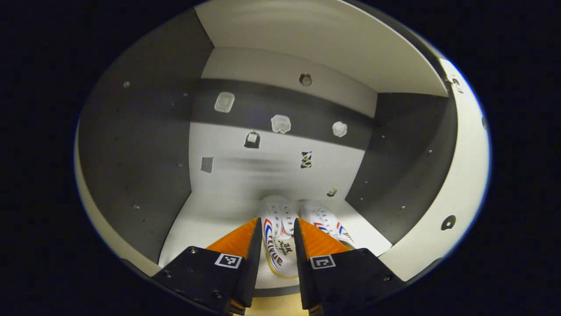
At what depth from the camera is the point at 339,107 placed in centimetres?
32.1

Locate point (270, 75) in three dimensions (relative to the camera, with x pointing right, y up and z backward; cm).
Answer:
(-2.4, 21.1, -25.9)

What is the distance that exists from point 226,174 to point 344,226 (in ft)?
1.104

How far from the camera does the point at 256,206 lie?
335 millimetres

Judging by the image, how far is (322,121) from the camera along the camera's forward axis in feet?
1.071

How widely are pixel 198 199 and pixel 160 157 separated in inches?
7.14

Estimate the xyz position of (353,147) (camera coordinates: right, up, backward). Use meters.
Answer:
(0.218, 0.040, -0.377)

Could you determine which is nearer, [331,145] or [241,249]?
[241,249]

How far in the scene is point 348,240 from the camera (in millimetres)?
198

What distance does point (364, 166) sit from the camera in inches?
15.34

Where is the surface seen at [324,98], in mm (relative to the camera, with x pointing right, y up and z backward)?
(108, 169, -305)

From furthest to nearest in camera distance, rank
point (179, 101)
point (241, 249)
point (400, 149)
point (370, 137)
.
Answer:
point (370, 137) > point (400, 149) > point (179, 101) > point (241, 249)

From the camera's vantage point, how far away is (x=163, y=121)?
0.491 feet

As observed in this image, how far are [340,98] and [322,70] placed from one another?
9.5 centimetres

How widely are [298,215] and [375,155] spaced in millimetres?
296

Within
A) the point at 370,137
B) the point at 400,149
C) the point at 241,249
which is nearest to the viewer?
the point at 241,249

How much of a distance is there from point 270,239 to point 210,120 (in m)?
0.292

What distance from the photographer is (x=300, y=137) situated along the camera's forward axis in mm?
331

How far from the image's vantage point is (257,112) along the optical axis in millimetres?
288

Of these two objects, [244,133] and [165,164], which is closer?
[165,164]

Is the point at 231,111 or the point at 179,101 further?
the point at 231,111

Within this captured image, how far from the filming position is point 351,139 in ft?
1.195

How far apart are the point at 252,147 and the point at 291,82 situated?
7.63 inches
